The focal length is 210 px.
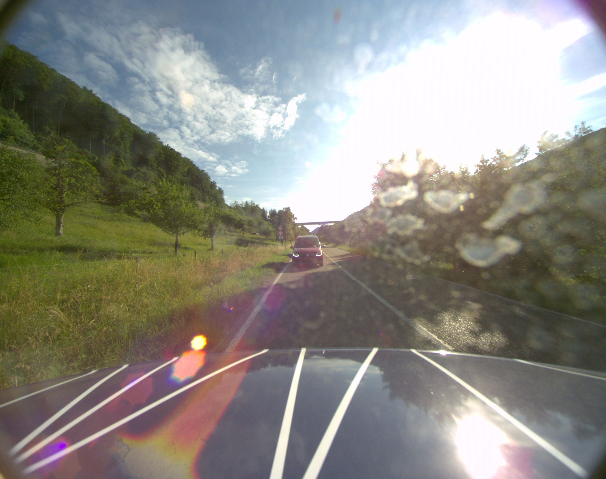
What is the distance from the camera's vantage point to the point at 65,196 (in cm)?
1503

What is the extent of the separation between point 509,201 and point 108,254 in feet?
59.9

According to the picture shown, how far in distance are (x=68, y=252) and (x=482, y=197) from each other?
65.7 feet

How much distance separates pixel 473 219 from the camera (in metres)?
8.70

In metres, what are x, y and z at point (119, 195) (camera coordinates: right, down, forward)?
(-36.11, -9.14, 41.65)

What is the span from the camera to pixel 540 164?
28.3 feet

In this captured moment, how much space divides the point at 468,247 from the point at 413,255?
32.3 feet

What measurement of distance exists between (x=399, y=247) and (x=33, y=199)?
20106mm

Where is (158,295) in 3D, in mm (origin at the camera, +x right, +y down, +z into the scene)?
(-3576, 1306, 5238)

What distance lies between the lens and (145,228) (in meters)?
28.4

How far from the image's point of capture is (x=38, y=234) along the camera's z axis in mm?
14023

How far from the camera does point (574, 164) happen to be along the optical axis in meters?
7.81

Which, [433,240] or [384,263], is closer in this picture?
[433,240]

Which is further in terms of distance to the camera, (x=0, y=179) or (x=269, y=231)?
(x=269, y=231)

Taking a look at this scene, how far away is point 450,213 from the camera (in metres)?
11.4

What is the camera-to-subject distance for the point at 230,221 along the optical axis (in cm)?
4740

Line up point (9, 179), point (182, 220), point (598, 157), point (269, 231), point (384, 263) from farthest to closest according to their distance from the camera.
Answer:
point (269, 231), point (182, 220), point (384, 263), point (598, 157), point (9, 179)

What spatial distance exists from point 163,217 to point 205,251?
33.5 ft

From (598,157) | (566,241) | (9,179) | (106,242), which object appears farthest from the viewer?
(106,242)

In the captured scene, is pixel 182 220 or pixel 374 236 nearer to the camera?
pixel 182 220

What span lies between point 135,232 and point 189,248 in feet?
21.5

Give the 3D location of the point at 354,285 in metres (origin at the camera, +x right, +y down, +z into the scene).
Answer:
(1.77, 1.53, 7.45)

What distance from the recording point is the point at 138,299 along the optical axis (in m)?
4.66
